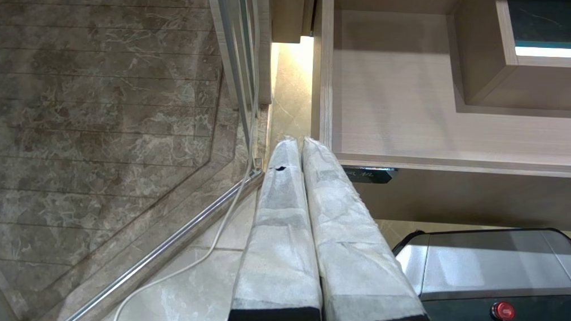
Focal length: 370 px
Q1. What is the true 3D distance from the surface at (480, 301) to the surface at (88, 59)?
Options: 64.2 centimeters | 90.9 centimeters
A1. 90.9 centimeters

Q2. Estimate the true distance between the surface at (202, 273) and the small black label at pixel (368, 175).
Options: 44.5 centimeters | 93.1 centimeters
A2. 44.5 centimeters

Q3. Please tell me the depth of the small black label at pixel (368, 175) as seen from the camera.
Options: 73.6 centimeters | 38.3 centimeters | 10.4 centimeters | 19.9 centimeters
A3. 38.3 centimeters

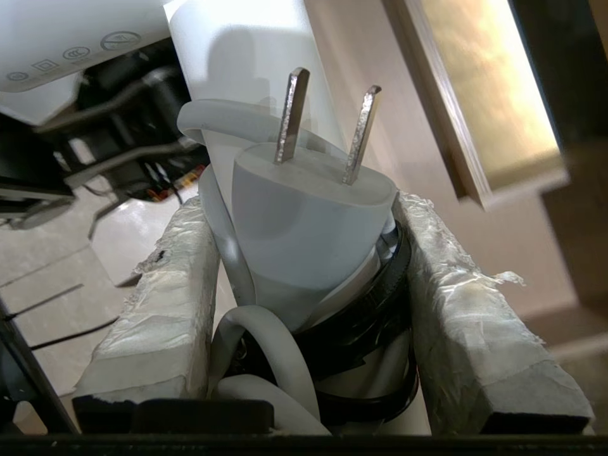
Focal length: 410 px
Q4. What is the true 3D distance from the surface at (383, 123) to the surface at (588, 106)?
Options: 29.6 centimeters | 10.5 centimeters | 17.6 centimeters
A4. 29.6 centimeters

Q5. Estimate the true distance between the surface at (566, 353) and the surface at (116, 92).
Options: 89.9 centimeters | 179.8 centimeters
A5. 89.9 centimeters

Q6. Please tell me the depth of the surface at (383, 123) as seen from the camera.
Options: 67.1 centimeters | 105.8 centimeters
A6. 67.1 centimeters

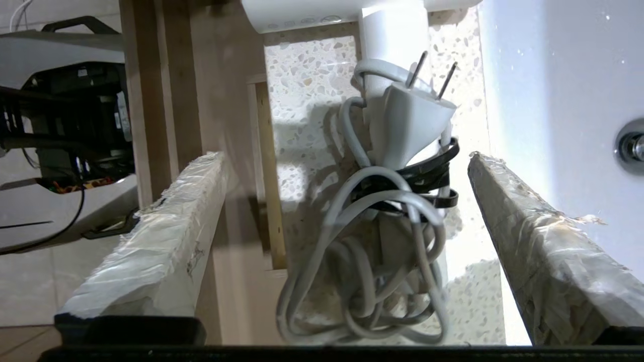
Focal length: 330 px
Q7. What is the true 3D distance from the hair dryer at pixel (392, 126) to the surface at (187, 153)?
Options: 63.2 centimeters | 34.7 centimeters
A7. 63.2 centimeters

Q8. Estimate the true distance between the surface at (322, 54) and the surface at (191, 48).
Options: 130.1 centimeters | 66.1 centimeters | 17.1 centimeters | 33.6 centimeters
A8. 66.1 centimeters

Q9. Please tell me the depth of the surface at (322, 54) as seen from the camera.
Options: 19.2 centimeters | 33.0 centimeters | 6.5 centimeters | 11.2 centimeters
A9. 19.2 centimeters

